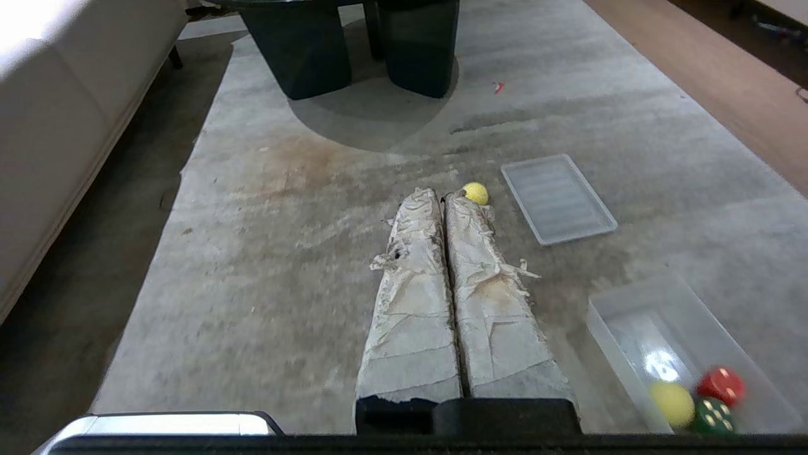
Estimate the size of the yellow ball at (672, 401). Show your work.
Actual size ≈ 5.7 cm
Edge pixels: (659, 412), (688, 390)
Size in pixels = √((688 - 659)² + (412 - 390)²) = 36 px
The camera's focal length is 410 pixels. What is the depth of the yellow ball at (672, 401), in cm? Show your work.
Depth = focal length × actual size / size in pixels = 410 × 5.7 / 36 = 64.9 cm
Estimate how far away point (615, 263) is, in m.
0.836
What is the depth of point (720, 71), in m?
1.250
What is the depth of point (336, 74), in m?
1.366
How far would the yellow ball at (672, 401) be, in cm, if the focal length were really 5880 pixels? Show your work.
Depth = focal length × actual size / size in pixels = 5880 × 5.7 / 36 = 931.0 cm
